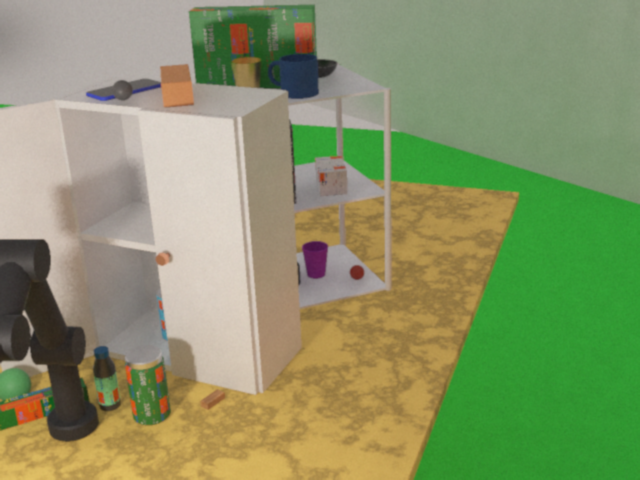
Operator: Which is closer to where the photo was taken from, the point at (11,351) or the point at (287,302)?
Robot: Of the point at (11,351) and the point at (287,302), nearest the camera position is the point at (11,351).
Operator: i need the depth for the cup at (315,258)
Robot: From the lens, the cup at (315,258) is about 2.2 meters away.
Operator: Estimate the camera's range to the point at (249,233).
Robot: From where the picture was taken, the point at (249,233) is about 1.6 meters away.
Operator: Which is closer to where the photo was taken from, the box at (331,176) or the ball at (14,383)?
Robot: Comparing the box at (331,176) with the ball at (14,383), the nearer to the camera is the ball.
Operator: Measure the straight-line distance from the ball at (14,383) to the block at (176,86).
Robot: The direct distance between the ball at (14,383) and the block at (176,86) works out to 0.7 meters.
Operator: What is the depth value of the block at (176,86)?
Robot: The distance from the camera to the block at (176,86) is 1.6 meters.
Operator: Estimate how far from the lens the point at (310,286) is.
Robot: The estimated depth of the point at (310,286) from the camera is 2.2 meters.
Operator: For this image, determine the depth of the point at (102,244).
Robot: Looking through the camera, the point at (102,244) is about 1.9 meters away.
